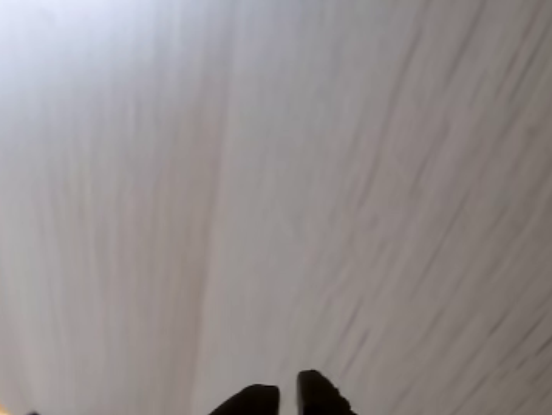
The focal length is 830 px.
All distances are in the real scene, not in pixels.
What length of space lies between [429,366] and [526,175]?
0.241 ft

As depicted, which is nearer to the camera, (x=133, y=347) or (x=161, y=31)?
(x=161, y=31)

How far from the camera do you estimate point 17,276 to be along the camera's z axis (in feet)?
1.386

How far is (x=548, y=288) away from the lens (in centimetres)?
17.8

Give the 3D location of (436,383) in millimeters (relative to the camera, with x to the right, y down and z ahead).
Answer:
(43, 47, 223)

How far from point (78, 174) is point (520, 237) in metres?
0.187

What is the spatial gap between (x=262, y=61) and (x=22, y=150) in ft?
0.547

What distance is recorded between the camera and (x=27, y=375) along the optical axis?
49.6 cm

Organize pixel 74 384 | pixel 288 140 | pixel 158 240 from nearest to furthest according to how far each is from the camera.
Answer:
pixel 288 140 → pixel 158 240 → pixel 74 384

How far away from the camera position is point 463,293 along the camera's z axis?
0.649 feet

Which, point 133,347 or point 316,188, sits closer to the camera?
point 316,188

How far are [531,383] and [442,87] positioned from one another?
0.076 m

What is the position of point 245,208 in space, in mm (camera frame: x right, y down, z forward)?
(-9, 0, 245)

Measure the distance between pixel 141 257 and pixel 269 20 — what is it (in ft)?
0.458

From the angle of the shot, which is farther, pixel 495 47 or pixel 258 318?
pixel 258 318

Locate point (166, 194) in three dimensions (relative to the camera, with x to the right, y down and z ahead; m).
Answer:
(-0.036, -0.004, 0.274)

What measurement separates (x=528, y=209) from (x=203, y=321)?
0.157 metres

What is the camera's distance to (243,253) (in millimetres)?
258

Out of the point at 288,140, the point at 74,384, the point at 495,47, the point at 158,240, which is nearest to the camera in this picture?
the point at 495,47

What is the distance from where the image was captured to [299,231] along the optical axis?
9.13 inches

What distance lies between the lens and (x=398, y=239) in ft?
0.670

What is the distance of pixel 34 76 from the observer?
29.8cm

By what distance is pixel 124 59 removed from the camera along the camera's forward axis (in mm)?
250
